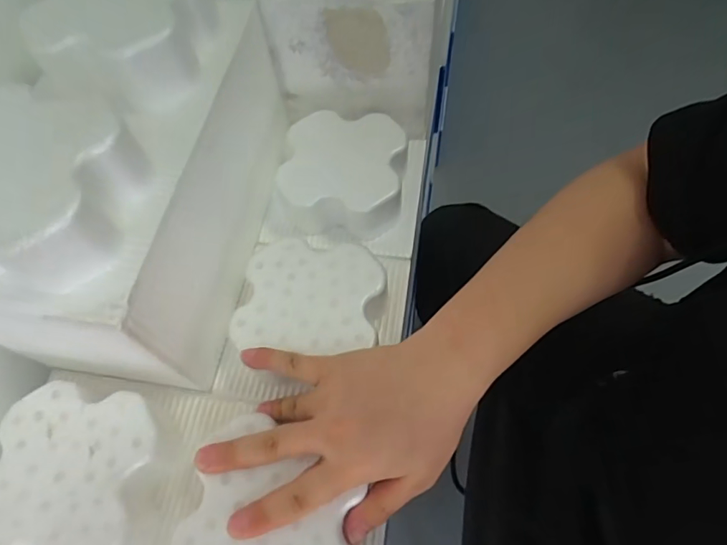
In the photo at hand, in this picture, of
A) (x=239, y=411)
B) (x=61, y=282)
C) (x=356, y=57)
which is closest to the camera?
(x=61, y=282)

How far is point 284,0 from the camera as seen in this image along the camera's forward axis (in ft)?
1.319

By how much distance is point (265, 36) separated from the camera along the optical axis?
0.423 meters

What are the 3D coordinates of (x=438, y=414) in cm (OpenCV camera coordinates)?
(4.9, 9.4, 31.5)

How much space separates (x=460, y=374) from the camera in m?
0.324

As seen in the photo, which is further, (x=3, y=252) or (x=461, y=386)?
(x=461, y=386)

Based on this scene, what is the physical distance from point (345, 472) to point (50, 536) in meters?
0.196

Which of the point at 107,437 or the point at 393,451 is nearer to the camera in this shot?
the point at 393,451

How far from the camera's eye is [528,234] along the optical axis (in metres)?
0.383

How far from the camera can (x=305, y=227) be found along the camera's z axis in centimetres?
46.6

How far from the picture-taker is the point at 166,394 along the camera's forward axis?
15.84 inches

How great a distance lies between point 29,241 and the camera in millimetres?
243

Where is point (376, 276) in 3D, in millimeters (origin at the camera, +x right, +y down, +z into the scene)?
(11, 3, 392)

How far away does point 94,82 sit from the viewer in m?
0.329

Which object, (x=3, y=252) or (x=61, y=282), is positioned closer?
(x=3, y=252)

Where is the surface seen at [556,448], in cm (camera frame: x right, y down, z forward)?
(20.7, 18.9, 51.2)

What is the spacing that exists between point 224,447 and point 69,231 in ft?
0.552

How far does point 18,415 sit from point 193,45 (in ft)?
0.978

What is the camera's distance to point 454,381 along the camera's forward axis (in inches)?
12.66

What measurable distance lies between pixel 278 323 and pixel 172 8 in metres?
0.236

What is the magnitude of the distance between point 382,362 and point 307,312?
0.080 meters

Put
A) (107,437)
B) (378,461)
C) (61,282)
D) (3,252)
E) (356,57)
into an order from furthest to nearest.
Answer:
(356,57), (107,437), (378,461), (61,282), (3,252)

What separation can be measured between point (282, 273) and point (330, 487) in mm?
170
